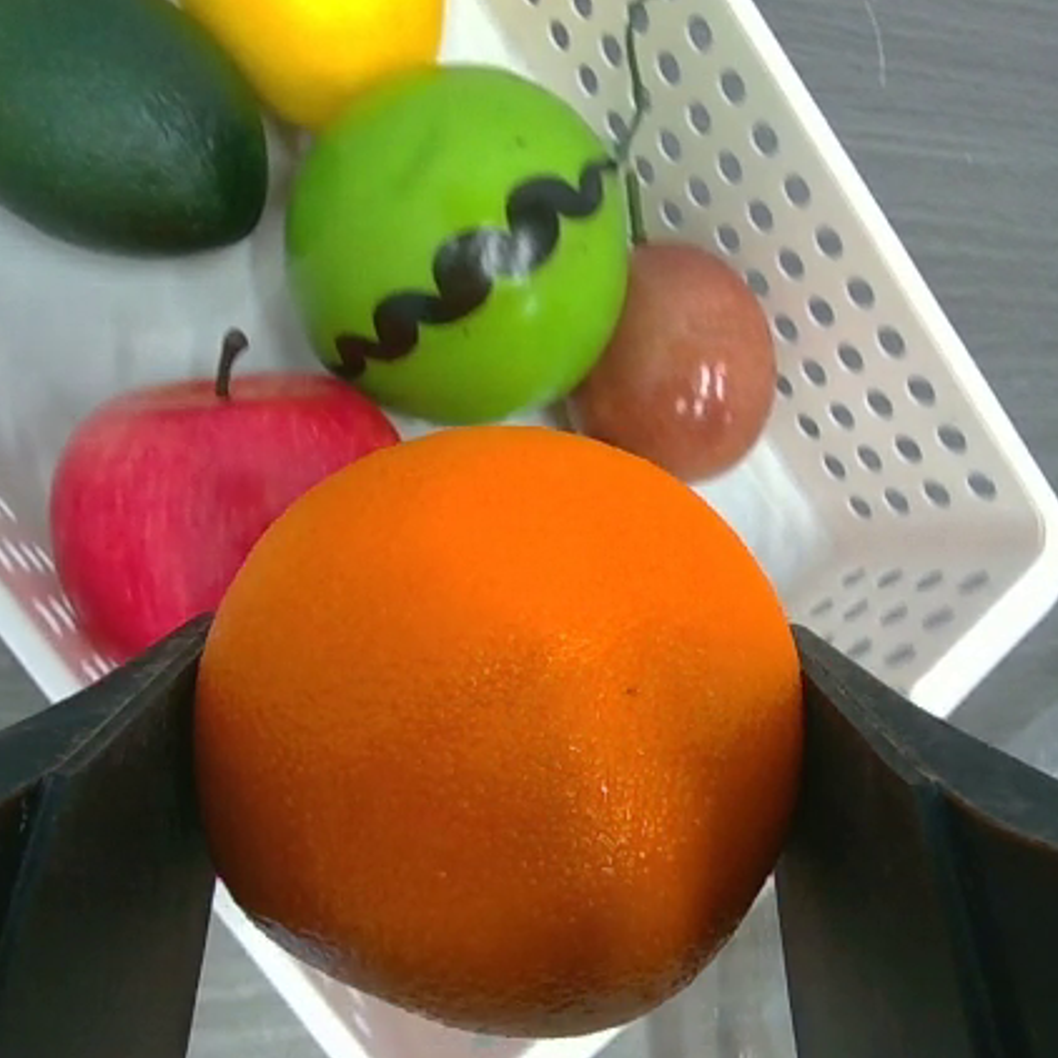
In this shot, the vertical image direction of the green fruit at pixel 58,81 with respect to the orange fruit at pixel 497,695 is up.
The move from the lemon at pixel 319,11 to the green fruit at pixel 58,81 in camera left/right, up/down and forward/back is 2.0 in to the left, 1.0 in down and 0.7 in back.
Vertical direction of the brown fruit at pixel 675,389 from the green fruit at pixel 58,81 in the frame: down
